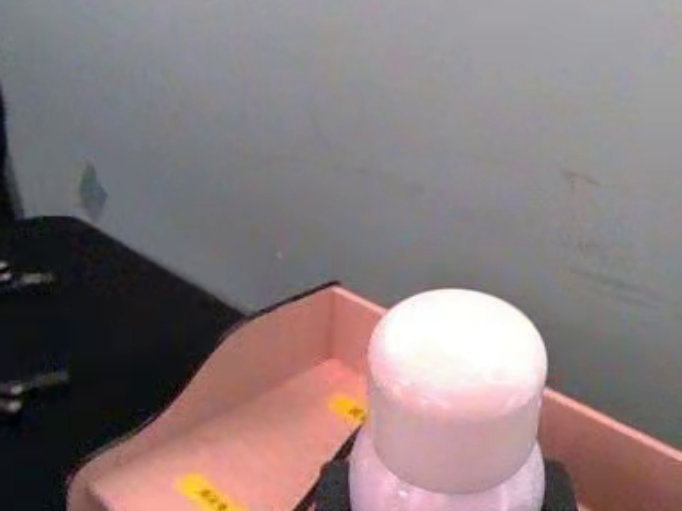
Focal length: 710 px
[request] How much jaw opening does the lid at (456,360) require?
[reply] It's about 30 millimetres across.
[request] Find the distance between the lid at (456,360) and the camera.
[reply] Around 119 millimetres.
